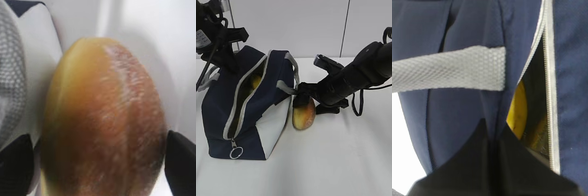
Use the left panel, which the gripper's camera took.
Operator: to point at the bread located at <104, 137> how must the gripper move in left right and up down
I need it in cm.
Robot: right 0.2, up 1.9
